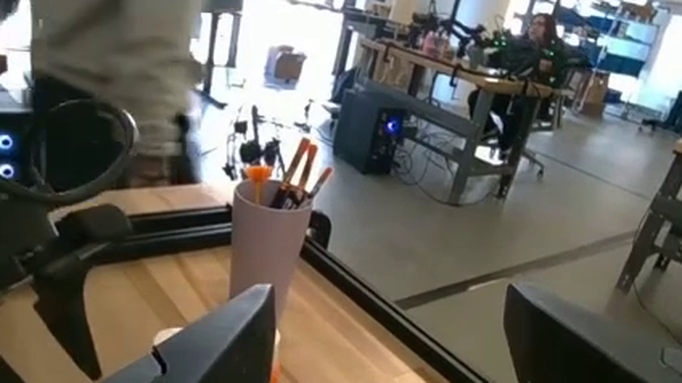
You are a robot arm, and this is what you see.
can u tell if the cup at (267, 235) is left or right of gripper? Left
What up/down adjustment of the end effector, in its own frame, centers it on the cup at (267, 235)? Down: 5.0 inches
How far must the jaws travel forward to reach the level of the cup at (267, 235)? 13.9 inches
